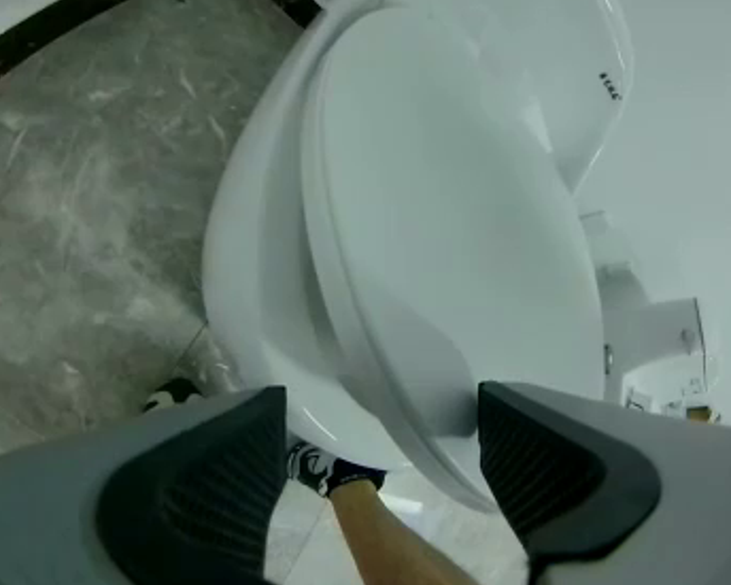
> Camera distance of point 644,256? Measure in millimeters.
833
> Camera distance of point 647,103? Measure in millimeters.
486
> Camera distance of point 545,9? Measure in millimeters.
266
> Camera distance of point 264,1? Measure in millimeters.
641
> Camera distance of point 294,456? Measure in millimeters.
616
